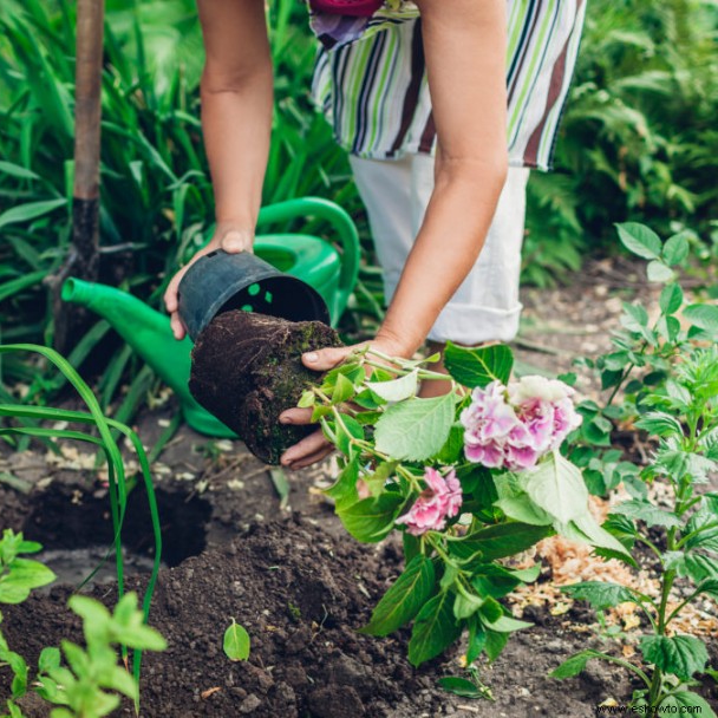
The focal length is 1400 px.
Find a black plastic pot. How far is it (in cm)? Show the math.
Location: (243, 291)
Edges: (180, 286), (324, 300)
Span in the image = √((324 − 180)² + (300 − 286)²) = 145 px
Physical span ≈ 16.4 cm
Distance = focal length × physical span ÷ span in the image = 1400 × 16.4 ÷ 145 = 158.3 cm
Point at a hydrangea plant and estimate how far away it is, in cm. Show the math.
Location: (454, 485)
Edges: (418, 363), (498, 653)
Span in the image = √((498 − 418)² + (653 − 363)²) = 301 px
Physical span ≈ 28.1 cm
Distance = focal length × physical span ÷ span in the image = 1400 × 28.1 ÷ 301 = 130.7 cm
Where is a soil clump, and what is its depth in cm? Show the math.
Location: (256, 376)
Edges: (255, 455), (259, 314)
Span in the image = √((259 − 255)² + (455 − 314)²) = 141 px
Physical span ≈ 14.6 cm
Distance = focal length × physical span ÷ span in the image = 1400 × 14.6 ÷ 141 = 145.0 cm
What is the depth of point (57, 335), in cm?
208.7
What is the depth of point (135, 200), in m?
2.224
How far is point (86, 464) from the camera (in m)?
1.982
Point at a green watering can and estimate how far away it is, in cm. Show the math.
Location: (269, 249)
Edges: (132, 346), (354, 233)
Span in the image = √((354 − 132)² + (346 − 233)²) = 249 px
Physical span ≈ 33.7 cm
Distance = focal length × physical span ÷ span in the image = 1400 × 33.7 ÷ 249 = 189.5 cm
